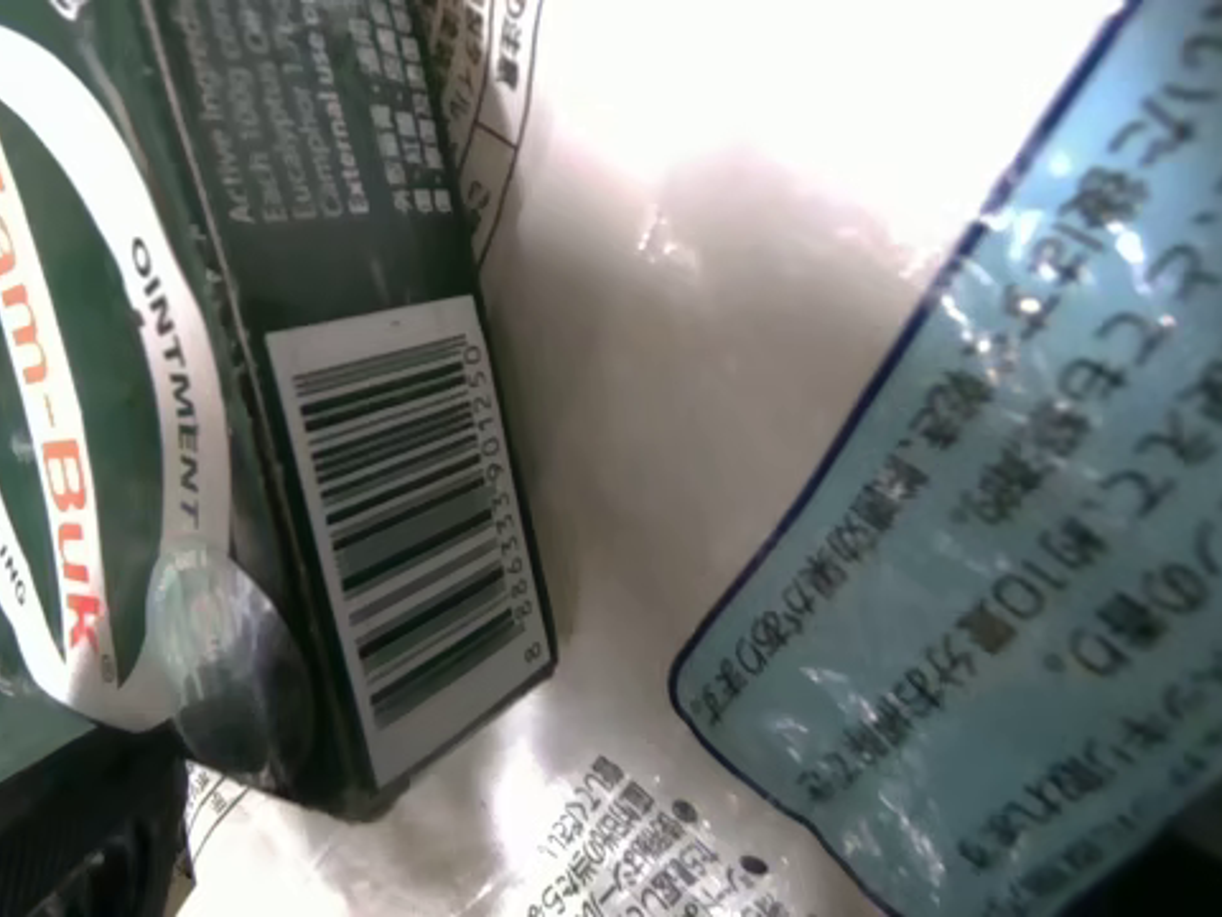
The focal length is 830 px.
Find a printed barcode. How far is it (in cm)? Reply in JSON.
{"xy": [383, 373], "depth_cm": 5.5}
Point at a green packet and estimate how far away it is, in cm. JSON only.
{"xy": [156, 220], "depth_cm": 5.0}
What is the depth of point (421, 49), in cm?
5.7
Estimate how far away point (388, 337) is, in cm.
5.5
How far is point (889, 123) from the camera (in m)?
0.043
